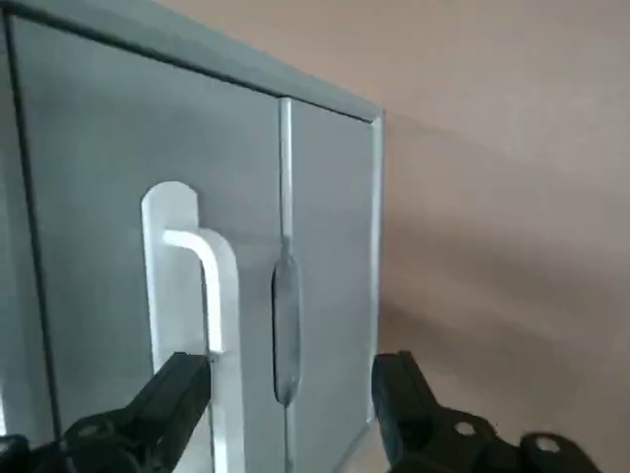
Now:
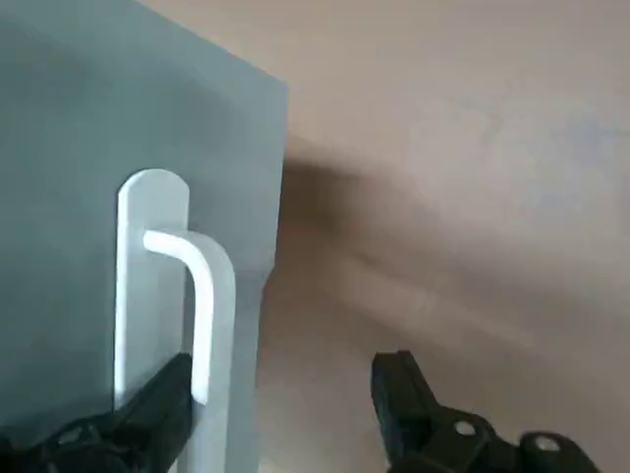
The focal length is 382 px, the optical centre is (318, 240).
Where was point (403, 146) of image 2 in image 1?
[608, 136]
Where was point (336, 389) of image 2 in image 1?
[521, 415]
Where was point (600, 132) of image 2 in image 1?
out of view
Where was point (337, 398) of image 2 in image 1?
[522, 425]
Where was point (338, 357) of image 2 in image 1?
[523, 379]
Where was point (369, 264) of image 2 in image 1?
[563, 274]
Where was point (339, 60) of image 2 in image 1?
[514, 45]
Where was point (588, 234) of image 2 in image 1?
out of view
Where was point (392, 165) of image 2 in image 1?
[592, 159]
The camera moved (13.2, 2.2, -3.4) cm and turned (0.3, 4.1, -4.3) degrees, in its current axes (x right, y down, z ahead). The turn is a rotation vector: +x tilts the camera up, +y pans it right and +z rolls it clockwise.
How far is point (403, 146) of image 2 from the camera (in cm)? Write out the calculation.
Same point in image 1: (608, 136)
Lens distortion: small
Without the rotation = (608, 136) rotated by (-0.3, -4.1, 4.3) degrees = (573, 163)
Parallax in x = 573 - 403 = 170 px
Pixels from centre = 573 - 318 = 255 px
Depth = (focal length · move right - pixels from centre · move ahead) / parallax = (382 · 13.2 - 255 · (-3.4)) / 170 = (5042.4 - (-867)) / 170 = 5909.4 / 170 = 34.8 cm
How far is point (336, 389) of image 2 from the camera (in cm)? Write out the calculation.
Same point in image 1: (521, 415)
Lens distortion: small
Without the rotation = (521, 415) rotated by (-0.3, -4.1, 4.3) degrees = (475, 425)
Parallax in x = 475 - 336 = 139 px
Pixels from centre = 475 - 318 = 157 px
Depth = (focal length · move right - pixels from centre · move ahead) / parallax = (382 · 13.2 - 157 · (-3.4)) / 139 = (5042.4 - (-533.8)) / 139 = 5576.2 / 139 = 40.1 cm
